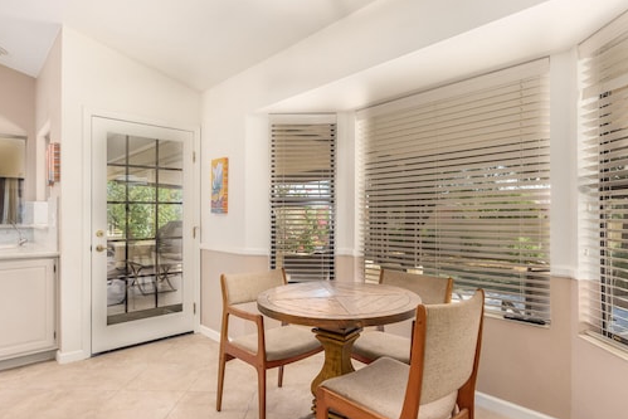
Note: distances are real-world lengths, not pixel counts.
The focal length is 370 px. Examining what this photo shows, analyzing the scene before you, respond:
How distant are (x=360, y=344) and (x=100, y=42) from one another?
3.25m

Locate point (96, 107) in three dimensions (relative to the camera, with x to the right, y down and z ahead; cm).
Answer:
(-188, -88, 313)

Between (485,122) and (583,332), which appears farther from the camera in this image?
(485,122)

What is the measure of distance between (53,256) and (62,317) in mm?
512

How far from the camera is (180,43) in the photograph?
9.85 ft

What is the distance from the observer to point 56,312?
118 inches

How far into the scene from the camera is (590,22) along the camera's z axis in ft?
5.77

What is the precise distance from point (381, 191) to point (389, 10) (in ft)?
4.28

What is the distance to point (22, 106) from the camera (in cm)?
388

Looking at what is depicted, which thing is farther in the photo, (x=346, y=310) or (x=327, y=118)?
(x=327, y=118)

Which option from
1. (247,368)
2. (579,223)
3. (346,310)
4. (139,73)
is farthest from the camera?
(139,73)

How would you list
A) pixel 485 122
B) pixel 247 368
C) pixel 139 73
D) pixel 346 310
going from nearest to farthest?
pixel 346 310
pixel 485 122
pixel 247 368
pixel 139 73

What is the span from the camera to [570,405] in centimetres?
199

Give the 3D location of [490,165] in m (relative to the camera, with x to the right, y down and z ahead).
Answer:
(1.12, -0.28, 2.34)

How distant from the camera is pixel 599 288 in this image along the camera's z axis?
6.28 ft

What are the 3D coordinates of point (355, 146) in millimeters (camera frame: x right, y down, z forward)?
(355, -539, 3157)

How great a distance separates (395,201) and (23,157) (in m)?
3.89

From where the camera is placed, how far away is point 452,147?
2535 mm

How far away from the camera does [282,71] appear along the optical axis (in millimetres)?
2960

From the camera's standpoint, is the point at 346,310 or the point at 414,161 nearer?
the point at 346,310

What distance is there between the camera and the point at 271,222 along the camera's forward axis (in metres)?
3.31

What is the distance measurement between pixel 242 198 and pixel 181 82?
4.59 feet

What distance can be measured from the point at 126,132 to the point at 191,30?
1122 millimetres
